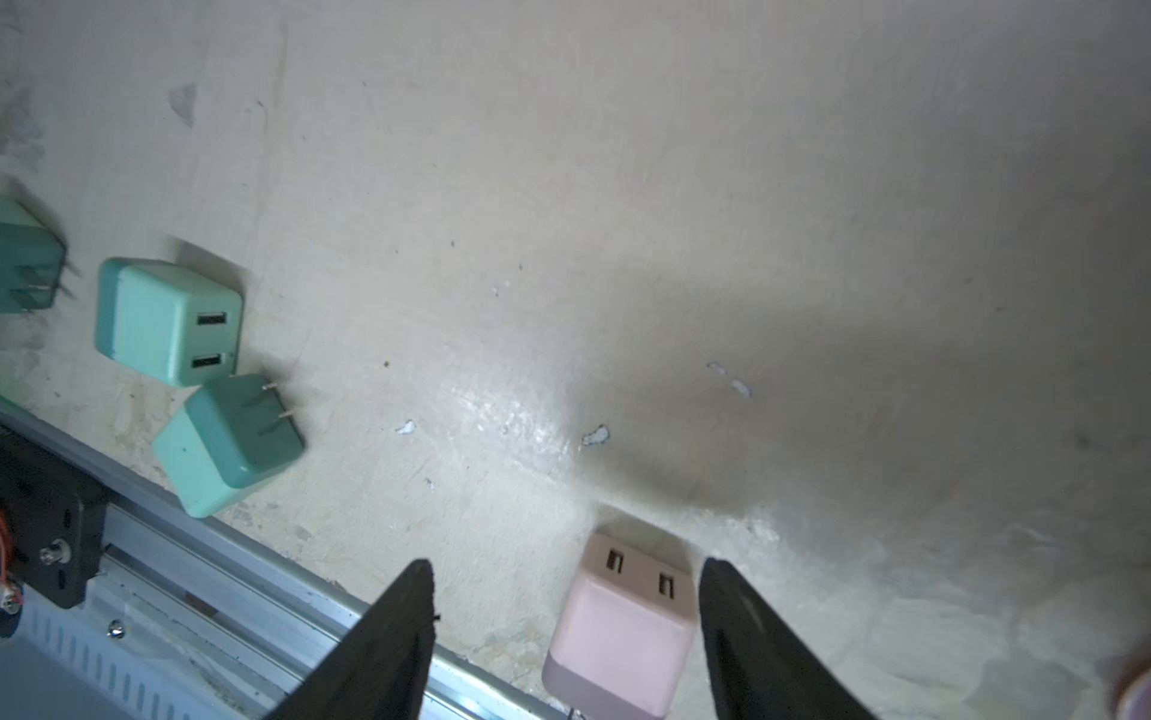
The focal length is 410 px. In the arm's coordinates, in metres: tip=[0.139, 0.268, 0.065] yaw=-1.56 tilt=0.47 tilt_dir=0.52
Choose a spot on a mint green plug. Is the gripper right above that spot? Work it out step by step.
Mint green plug: at (229, 441)
Where the gripper would land: (608, 493)
Gap right in the image ≈ -0.147 m
Gap up in the image ≈ 0.015 m
Image right, in the arm's axes = (cos(yaw), sin(yaw)) = (cos(-1.56), sin(-1.56)) = (0.011, -1.000)
Image up, in the arm's axes = (-sin(yaw), cos(yaw)) = (1.000, 0.011)
Move = gap right · image right + gap up · image up = -0.147 · (0.011, -1.000) + 0.015 · (1.000, 0.011) = (0.013, 0.147) m
Goal = tip + move = (0.139, 0.268) + (0.013, 0.147) = (0.152, 0.415) m
Distance to move = √(0.013² + 0.147²) = 0.148 m
Lined up (within 0.02 m)? 0.148 ≥ 0.02, so no
